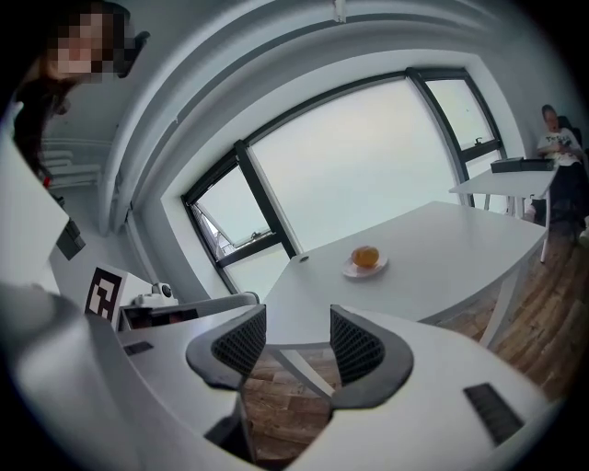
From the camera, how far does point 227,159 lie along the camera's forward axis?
106.7cm

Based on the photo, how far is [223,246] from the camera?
1571 millimetres

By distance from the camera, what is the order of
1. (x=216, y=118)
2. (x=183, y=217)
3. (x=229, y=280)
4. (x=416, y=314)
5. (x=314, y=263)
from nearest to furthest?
(x=416, y=314), (x=314, y=263), (x=216, y=118), (x=183, y=217), (x=229, y=280)

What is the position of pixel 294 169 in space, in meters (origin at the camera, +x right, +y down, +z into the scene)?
(-0.015, -0.527, 1.044)

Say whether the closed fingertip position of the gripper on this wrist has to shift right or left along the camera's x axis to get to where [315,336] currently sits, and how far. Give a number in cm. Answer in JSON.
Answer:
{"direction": "right", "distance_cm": 4.7}

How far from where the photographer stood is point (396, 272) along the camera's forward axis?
0.30 m

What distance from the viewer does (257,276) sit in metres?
1.41

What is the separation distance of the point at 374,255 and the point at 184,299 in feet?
6.88

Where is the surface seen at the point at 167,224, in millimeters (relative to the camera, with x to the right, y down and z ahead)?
(-1263, -117, 1084)

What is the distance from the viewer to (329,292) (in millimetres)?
372

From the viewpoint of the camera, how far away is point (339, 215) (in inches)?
41.89

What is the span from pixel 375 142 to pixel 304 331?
4.013ft

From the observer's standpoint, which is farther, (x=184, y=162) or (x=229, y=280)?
(x=229, y=280)

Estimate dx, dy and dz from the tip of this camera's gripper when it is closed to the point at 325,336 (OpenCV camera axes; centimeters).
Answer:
(6.6, 14.8, 13.3)

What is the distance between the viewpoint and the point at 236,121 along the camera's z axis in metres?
0.74

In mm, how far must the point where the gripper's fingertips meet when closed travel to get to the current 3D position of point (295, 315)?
289

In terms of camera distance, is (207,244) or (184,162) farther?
(207,244)

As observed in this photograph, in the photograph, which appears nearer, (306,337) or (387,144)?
(306,337)

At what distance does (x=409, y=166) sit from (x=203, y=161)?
65.84 inches

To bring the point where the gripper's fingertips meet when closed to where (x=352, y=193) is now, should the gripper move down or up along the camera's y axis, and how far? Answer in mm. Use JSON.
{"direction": "up", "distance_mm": 375}

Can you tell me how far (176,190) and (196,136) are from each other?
0.63 m

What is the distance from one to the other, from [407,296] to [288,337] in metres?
0.27

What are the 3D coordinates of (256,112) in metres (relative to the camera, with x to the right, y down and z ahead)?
(-0.270, -0.841, 0.745)

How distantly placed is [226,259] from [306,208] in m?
0.98

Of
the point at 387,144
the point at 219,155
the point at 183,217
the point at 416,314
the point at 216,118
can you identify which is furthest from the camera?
the point at 183,217

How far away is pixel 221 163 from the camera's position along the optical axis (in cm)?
108.8

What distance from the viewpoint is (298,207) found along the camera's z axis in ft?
3.68
